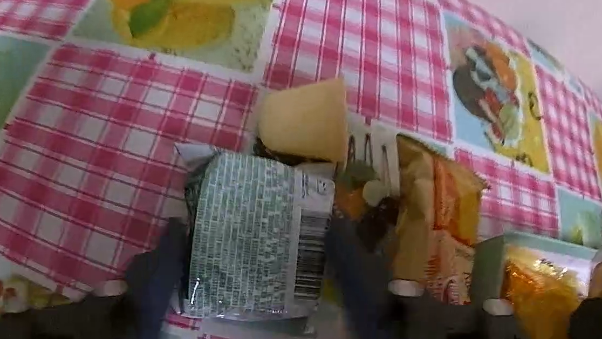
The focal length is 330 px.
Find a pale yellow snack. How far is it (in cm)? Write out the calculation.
Location: (307, 121)
Edges: (257, 121), (347, 121)
Span in pixels = 347 - 257 = 90 px
Actual span: about 3.7 cm
Distance from the camera = focal length * actual span / span in pixels = 330 * 3.7 / 90 = 13.6 cm
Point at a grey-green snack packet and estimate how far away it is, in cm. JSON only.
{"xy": [255, 239], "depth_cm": 10.9}
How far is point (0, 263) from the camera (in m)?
0.107
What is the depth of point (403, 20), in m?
0.207
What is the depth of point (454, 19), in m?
0.218
